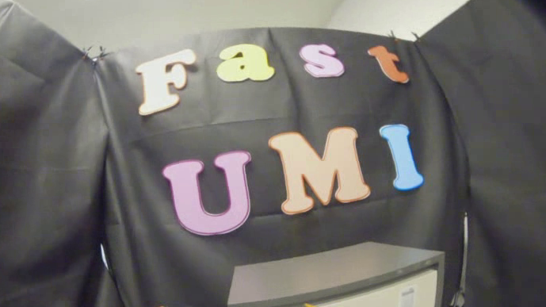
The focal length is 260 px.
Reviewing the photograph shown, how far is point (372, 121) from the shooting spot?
832 mm

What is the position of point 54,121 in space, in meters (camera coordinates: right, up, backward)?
(-0.543, 0.131, -0.490)

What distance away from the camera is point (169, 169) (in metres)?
0.670

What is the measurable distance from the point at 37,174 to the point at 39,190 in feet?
0.147

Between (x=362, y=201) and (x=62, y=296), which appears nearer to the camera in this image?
(x=62, y=296)

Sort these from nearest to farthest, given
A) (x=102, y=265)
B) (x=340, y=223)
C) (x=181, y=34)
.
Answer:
(x=102, y=265), (x=340, y=223), (x=181, y=34)

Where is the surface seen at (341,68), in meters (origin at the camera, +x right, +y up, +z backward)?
(0.253, 0.360, -0.880)

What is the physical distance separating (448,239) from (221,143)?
0.837 m

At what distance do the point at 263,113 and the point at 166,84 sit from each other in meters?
0.323

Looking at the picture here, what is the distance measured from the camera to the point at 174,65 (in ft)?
2.566

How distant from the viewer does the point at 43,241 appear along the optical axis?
14.08 inches

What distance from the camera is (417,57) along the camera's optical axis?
932 mm

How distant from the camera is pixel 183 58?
2.599 ft

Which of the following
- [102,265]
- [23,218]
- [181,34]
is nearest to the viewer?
[23,218]

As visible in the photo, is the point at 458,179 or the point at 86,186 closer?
the point at 86,186

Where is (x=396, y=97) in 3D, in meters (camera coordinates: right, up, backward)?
(0.465, 0.262, -0.888)

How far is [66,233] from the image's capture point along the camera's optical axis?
42.8cm

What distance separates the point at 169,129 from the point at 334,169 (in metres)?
0.492

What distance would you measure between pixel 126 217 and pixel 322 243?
553 mm

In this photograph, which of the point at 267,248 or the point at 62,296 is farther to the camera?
the point at 267,248

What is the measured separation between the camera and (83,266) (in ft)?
1.454

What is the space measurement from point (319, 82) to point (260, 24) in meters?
0.394

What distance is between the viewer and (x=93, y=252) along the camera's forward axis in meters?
0.493
